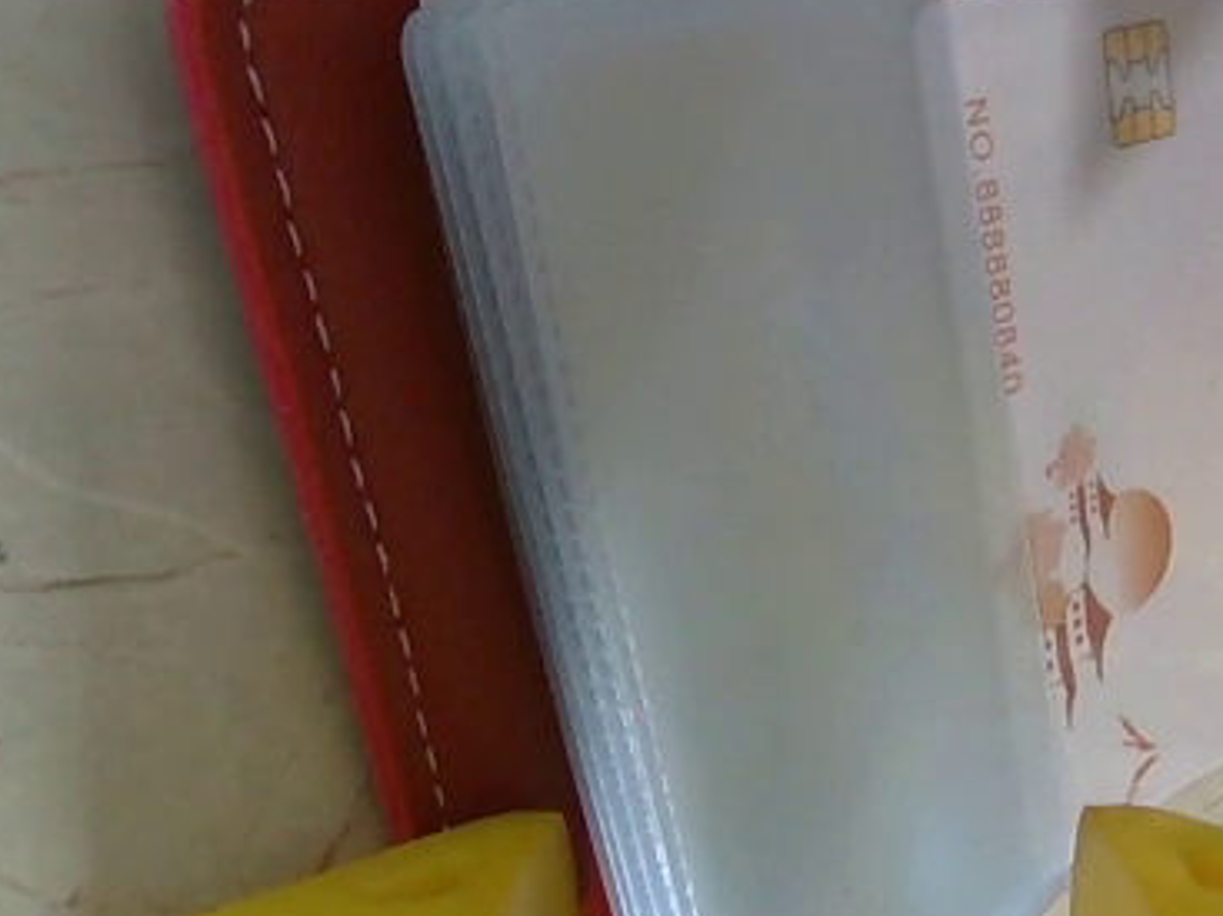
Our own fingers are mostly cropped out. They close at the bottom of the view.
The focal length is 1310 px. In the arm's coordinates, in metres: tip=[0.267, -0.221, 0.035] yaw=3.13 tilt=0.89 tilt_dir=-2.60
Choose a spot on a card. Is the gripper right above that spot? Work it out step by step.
Card: at (1144, 204)
Going straight down, the gripper lands at: (769, 859)
Error right in the picture: about 0.048 m
Error up in the picture: about 0.052 m
Picture right, in the arm's axes = (cos(yaw), sin(yaw)) = (cos(3.13), sin(3.13)) = (-1.000, 0.012)
Picture up, in the arm's axes = (-sin(yaw), cos(yaw)) = (-0.012, -1.000)
Move = error right * picture right + error up * picture up = 0.048 * (-1.000, 0.012) + 0.052 * (-0.012, -1.000) = (-0.049, -0.051) m
Target = tip + move = (0.267, -0.221) + (-0.049, -0.051) = (0.218, -0.272) m
Distance to move = sqrt((-0.049)^2 + (-0.051)^2) = 0.071 m
Lined up (within 0.02 m)? 0.071 >= 0.02, so no
